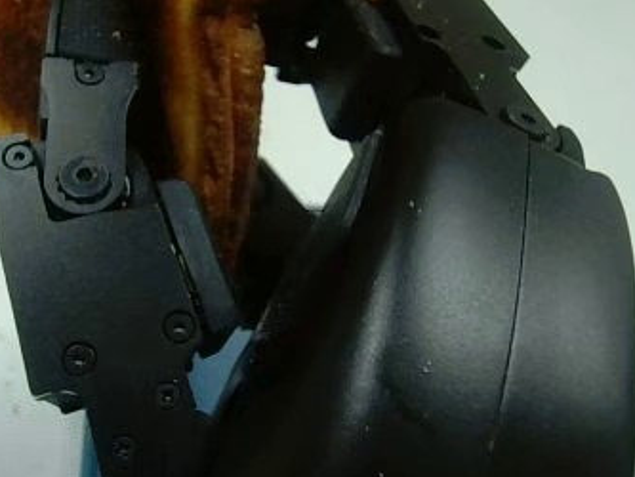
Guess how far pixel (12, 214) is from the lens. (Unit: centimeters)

Approximately 7cm

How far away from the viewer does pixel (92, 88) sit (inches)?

Approximately 3in

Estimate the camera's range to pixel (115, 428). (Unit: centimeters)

Approximately 7cm

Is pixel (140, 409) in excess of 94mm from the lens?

No

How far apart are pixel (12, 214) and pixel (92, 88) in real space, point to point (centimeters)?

Approximately 2cm

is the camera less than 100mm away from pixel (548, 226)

Yes

